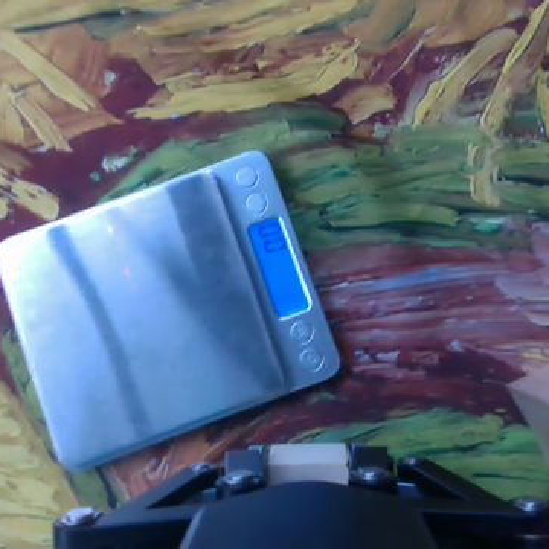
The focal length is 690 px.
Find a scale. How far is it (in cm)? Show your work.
Location: (173, 330)
Endpoints: (26, 360), (304, 262)
Span in pixels = √((304 - 26)² + (360 - 262)²) = 295 px
Real span ≈ 12.5 cm
Distance from the camera = focal length × real span / span in pixels = 690 × 12.5 / 295 = 29.2 cm
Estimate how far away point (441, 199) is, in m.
0.309
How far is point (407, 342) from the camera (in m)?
0.302
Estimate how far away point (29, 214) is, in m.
0.313
